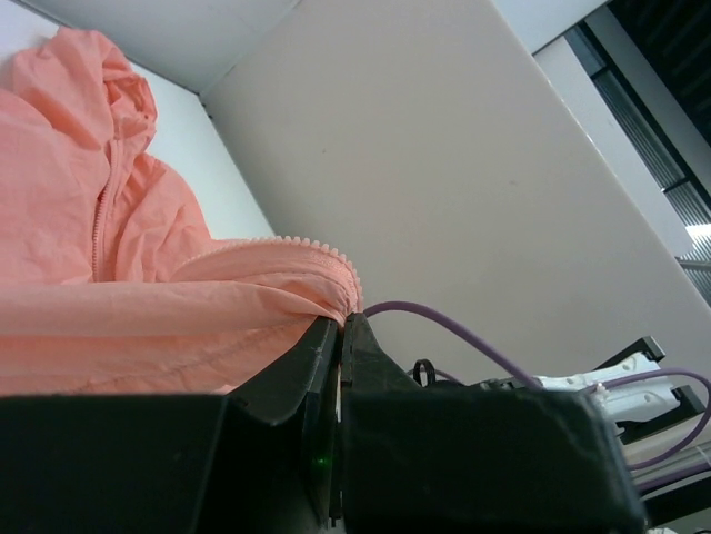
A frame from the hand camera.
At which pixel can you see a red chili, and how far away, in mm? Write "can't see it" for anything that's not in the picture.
can't see it

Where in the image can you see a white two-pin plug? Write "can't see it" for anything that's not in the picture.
can't see it

